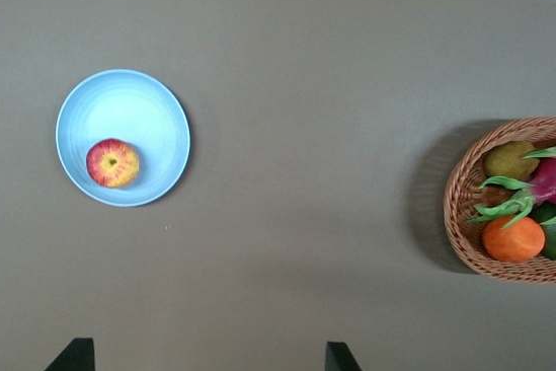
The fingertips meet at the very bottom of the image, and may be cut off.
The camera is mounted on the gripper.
Moving straight along its axis, the tool tip reaches the level of the apple after 39.3 centimeters.
In image space, the end effector points at the apple after moving up.
The side-to-side move that centers the gripper on the apple is 16.2 centimeters to the left.
